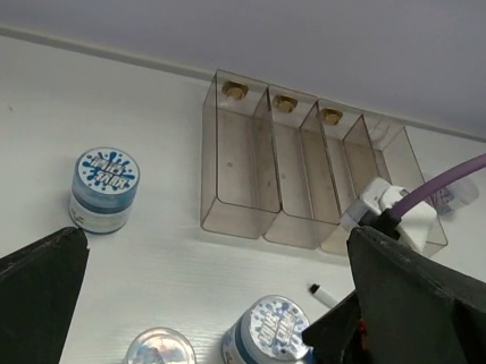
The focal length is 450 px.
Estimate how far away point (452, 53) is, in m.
0.758
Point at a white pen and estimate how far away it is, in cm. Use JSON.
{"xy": [325, 298], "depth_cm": 51.5}
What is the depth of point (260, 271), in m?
0.513
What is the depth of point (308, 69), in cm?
75.6
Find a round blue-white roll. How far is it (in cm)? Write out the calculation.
Location: (106, 183)
Endpoints: (97, 233), (111, 148)
Apparent size = √((111 - 97)² + (233 - 148)²) = 86 px
Actual size ≈ 8.9 cm
Distance from the camera = focal length · actual size / apparent size = 450 · 8.9 / 86 = 46.6 cm
